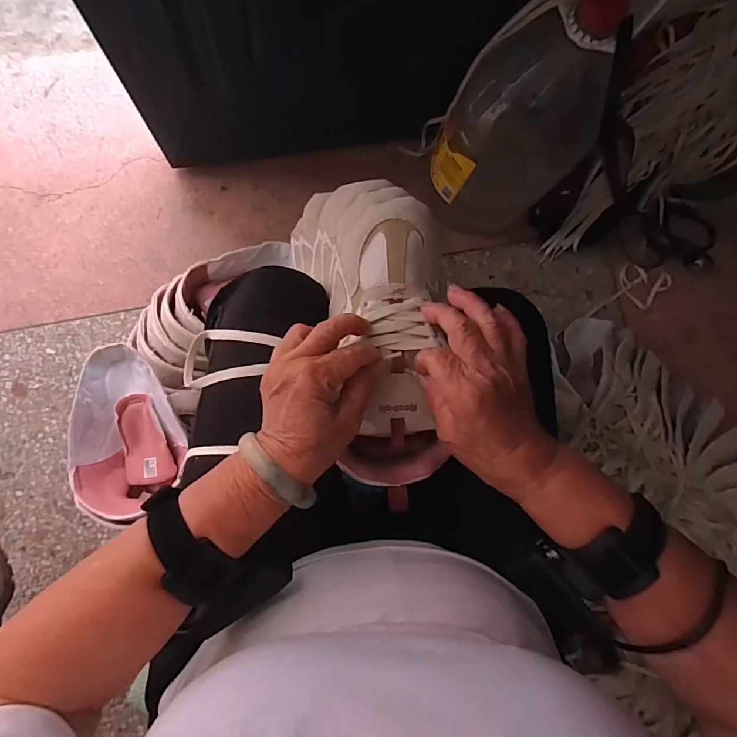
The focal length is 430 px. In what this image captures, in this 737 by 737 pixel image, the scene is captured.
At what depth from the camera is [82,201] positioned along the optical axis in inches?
29.73

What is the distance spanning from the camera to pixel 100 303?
746mm

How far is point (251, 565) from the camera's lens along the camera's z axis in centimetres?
28.2

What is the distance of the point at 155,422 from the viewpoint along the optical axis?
0.558m

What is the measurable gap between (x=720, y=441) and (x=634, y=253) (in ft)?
1.248

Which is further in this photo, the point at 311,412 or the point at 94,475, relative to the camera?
the point at 94,475

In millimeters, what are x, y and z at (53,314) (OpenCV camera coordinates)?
(-565, -98, 733)

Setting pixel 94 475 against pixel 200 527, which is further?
pixel 94 475

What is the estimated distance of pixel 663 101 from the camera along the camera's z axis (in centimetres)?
75.9

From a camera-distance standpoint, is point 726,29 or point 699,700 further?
point 726,29

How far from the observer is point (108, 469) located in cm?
56.2

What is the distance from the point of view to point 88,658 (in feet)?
0.741

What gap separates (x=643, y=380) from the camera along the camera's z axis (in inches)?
30.62

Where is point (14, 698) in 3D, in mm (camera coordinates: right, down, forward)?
(-175, 163, 204)

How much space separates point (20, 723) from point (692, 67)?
1.089m

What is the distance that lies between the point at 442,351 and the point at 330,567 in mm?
181

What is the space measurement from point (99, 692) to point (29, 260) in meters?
0.782

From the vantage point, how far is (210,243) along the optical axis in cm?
78.0

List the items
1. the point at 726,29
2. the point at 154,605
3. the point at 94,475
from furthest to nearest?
the point at 726,29 > the point at 94,475 > the point at 154,605

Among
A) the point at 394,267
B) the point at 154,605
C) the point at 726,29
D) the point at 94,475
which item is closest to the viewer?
the point at 154,605

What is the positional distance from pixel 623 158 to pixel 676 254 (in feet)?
0.792

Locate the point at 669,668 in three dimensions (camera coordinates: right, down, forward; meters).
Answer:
(0.182, 0.183, 0.276)

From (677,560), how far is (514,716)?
13.5 centimetres
